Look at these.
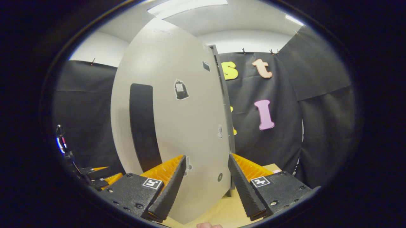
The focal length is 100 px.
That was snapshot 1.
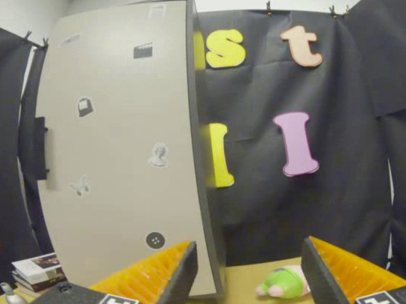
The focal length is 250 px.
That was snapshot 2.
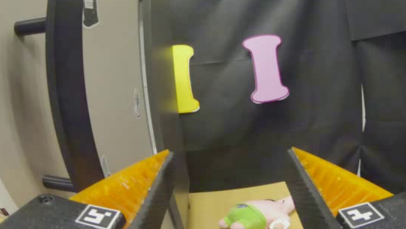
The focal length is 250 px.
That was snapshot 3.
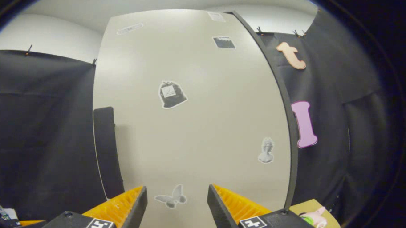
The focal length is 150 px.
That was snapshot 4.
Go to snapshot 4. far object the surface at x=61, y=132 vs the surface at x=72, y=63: surface at x=72, y=63
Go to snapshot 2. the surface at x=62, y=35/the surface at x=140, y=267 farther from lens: surface at x=62, y=35
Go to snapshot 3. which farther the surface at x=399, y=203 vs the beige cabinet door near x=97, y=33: beige cabinet door near x=97, y=33
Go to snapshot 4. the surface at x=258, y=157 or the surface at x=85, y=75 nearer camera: surface at x=258, y=157
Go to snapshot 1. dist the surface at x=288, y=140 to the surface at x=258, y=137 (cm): 35.6
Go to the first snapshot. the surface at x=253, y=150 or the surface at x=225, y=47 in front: surface at x=253, y=150
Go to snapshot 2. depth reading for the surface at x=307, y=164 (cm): 80.6
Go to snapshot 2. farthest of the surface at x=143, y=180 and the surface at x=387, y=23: surface at x=387, y=23
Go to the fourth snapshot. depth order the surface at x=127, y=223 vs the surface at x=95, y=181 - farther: surface at x=95, y=181
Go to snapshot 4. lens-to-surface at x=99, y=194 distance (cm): 46.7
